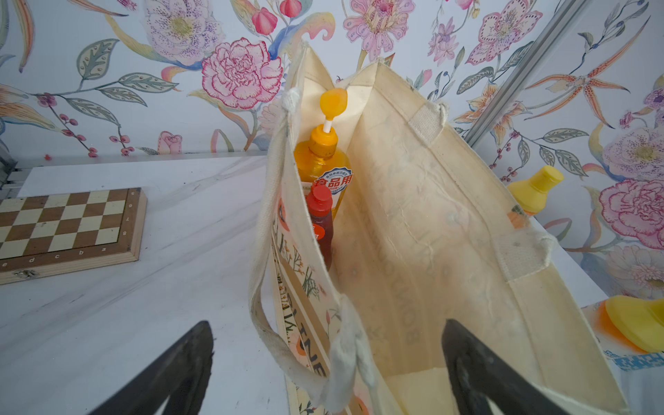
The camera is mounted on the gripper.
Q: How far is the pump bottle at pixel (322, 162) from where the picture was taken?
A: 283 mm.
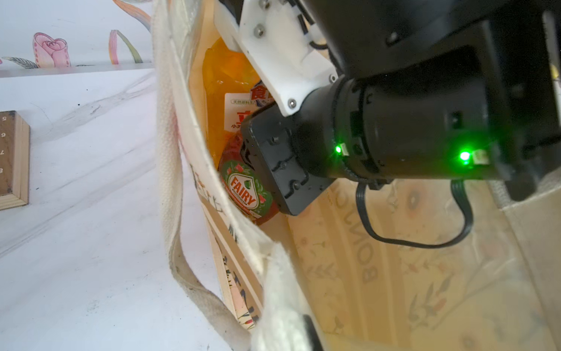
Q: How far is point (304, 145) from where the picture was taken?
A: 151 mm.
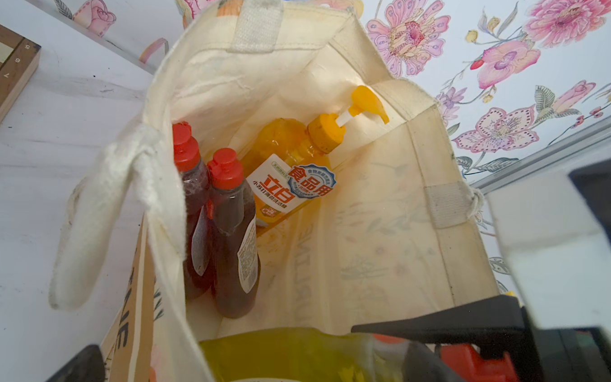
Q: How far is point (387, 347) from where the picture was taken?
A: 145 mm.
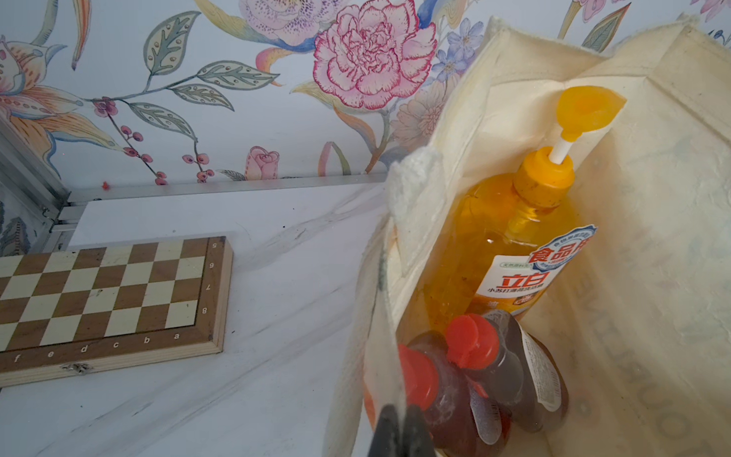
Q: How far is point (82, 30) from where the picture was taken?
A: 377 mm.
